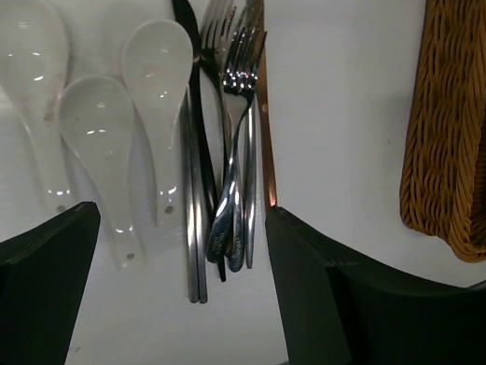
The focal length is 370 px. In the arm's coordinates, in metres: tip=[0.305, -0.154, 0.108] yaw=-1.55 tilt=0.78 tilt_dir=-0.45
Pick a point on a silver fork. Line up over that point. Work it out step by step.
Silver fork: pixel (244, 55)
Where the gripper would land: (126, 170)
Error right in the picture: about 0.082 m
Error up in the picture: about 0.072 m
Picture right, in the arm's axes = (cos(yaw), sin(yaw)) = (cos(-1.55), sin(-1.55)) = (0.021, -1.000)
Picture up, in the arm's axes = (-sin(yaw), cos(yaw)) = (1.000, 0.021)
Move = error right * picture right + error up * picture up = 0.082 * (0.021, -1.000) + 0.072 * (1.000, 0.021) = (0.074, -0.080) m
New position = tip + move = (0.305, -0.154) + (0.074, -0.080) = (0.379, -0.234) m
Length of the move = sqrt(0.074^2 + (-0.080)^2) = 0.109 m
Lined up to begin with (within 0.02 m)? 0.109 >= 0.02, so no
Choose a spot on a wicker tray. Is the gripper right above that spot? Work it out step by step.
Wicker tray: pixel (446, 196)
Where the gripper would land: (126, 170)
Error right in the picture: about 0.257 m
Error up in the picture: about -0.034 m
Picture right, in the arm's axes = (cos(yaw), sin(yaw)) = (cos(-1.55), sin(-1.55)) = (0.021, -1.000)
Picture up, in the arm's axes = (-sin(yaw), cos(yaw)) = (1.000, 0.021)
Move = error right * picture right + error up * picture up = 0.257 * (0.021, -1.000) + (-0.034) * (1.000, 0.021) = (-0.029, -0.258) m
New position = tip + move = (0.305, -0.154) + (-0.029, -0.258) = (0.276, -0.412) m
Length of the move = sqrt((-0.029)^2 + (-0.258)^2) = 0.260 m
Lined up (within 0.02 m)? 0.260 >= 0.02, so no
